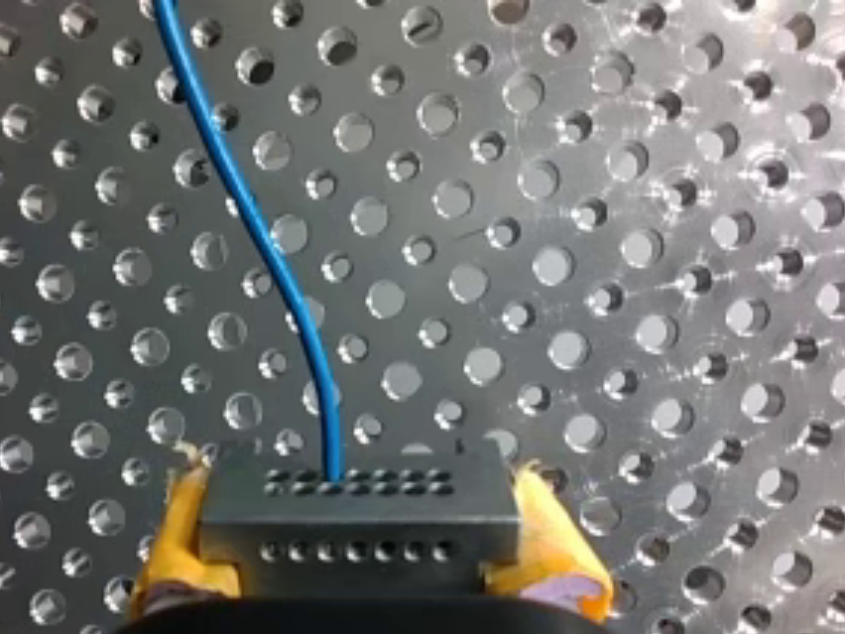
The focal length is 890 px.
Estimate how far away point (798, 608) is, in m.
0.211
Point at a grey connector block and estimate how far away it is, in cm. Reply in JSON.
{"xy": [388, 534], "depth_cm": 11.1}
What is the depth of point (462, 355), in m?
0.215
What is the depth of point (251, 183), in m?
0.217
